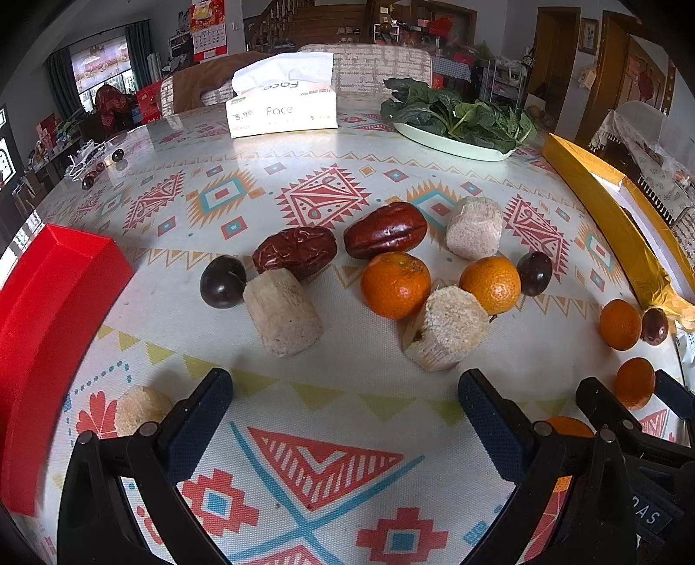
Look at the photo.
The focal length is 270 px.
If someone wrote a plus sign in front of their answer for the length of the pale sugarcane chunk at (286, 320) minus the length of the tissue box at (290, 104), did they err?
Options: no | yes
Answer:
yes
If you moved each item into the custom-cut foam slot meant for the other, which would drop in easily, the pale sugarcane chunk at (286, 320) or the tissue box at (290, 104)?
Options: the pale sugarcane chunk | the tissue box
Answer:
the pale sugarcane chunk
